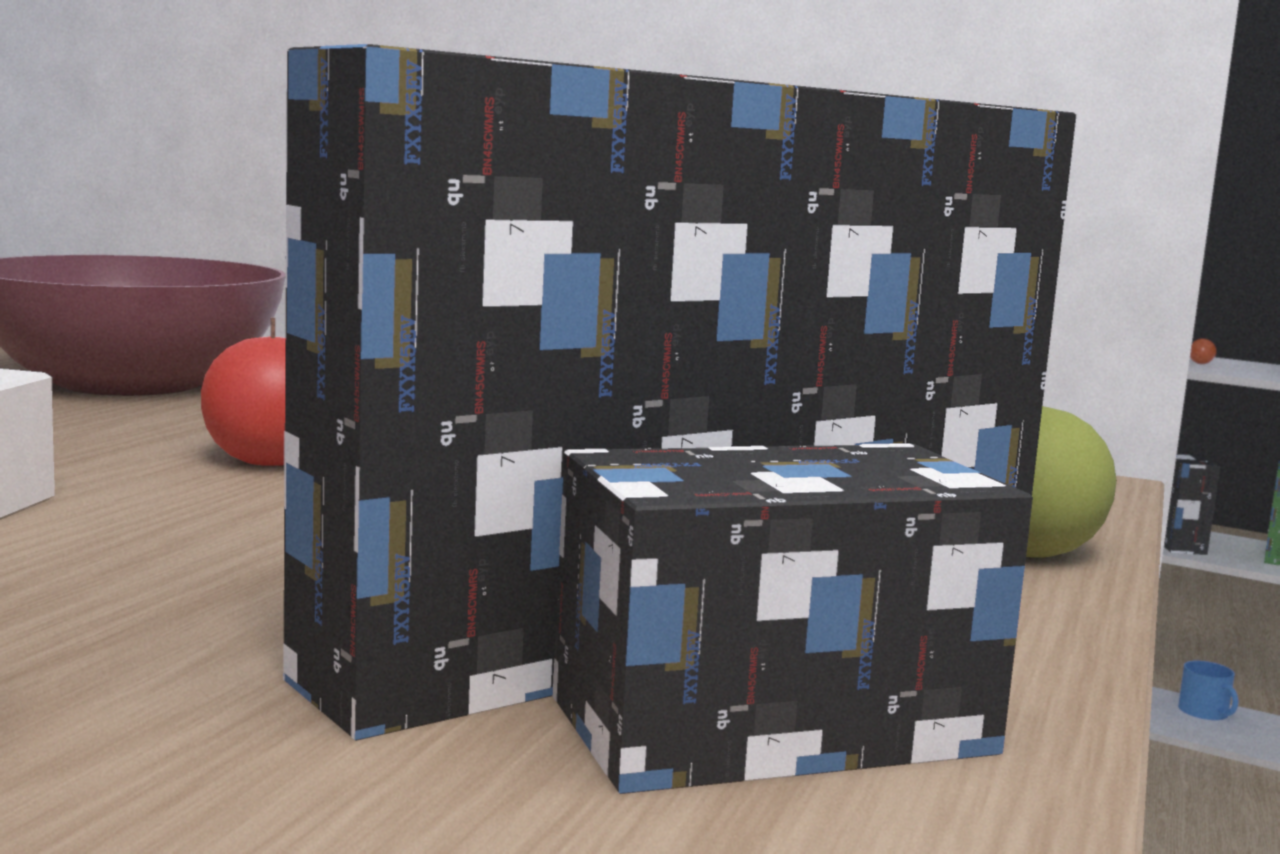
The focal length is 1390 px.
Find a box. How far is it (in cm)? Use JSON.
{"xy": [784, 610], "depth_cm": 37.2}
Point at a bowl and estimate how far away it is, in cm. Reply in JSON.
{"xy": [130, 320], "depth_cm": 79.6}
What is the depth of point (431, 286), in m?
0.377
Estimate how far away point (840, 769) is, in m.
0.389
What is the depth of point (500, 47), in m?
1.235
